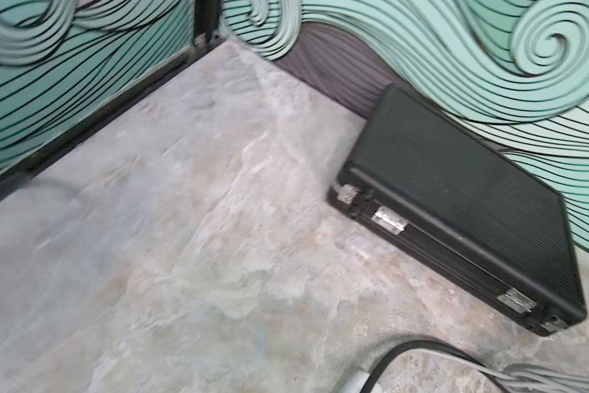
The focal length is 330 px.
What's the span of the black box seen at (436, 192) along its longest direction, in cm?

28.8

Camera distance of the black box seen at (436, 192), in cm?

35.2

